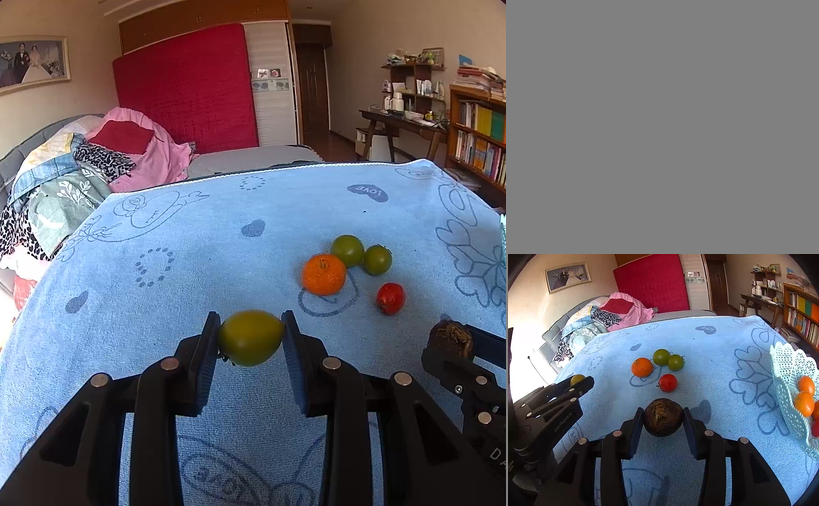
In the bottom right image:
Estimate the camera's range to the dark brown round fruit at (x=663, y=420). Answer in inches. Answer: Approximately 4.0 inches.
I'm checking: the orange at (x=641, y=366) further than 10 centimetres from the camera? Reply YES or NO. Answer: YES.
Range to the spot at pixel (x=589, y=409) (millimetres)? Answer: Approximately 192 millimetres.
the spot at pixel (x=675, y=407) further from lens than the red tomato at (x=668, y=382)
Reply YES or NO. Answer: NO.
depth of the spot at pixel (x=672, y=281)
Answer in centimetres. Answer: Approximately 211.3 centimetres.
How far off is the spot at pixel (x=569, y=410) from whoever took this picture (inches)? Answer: Approximately 3.2 inches.
